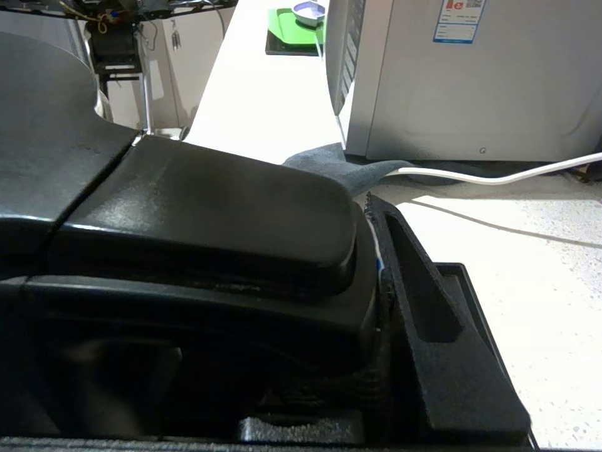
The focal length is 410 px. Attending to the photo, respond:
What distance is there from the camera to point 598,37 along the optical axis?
46.0cm

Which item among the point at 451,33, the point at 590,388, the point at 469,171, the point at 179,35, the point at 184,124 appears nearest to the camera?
the point at 590,388

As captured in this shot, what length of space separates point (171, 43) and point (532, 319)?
1.496 metres

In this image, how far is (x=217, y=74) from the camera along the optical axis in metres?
0.787

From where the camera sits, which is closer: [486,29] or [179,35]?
[486,29]

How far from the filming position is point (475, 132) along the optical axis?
0.526 meters

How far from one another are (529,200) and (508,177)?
0.060m

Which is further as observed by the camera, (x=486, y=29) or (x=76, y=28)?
(x=76, y=28)

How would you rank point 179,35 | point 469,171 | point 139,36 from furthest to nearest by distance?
point 179,35, point 139,36, point 469,171

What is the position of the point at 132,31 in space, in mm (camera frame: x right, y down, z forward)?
(-506, -582, 1211)

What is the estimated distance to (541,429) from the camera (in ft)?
1.050

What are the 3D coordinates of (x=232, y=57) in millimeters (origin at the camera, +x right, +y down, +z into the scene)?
(-144, -352, 853)

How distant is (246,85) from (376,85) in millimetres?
351

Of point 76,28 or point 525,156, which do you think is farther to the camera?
point 76,28

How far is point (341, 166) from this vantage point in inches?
20.21

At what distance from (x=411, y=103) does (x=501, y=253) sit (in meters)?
0.203

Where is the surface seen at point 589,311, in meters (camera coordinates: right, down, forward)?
(0.286, 0.085, 0.407)

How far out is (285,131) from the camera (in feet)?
2.092

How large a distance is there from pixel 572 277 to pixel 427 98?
10.03 inches

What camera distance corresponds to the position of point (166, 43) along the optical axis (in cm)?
147.5

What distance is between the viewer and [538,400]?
0.338 metres

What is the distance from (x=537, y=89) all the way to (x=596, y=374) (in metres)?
0.325

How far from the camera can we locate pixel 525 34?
0.449 m
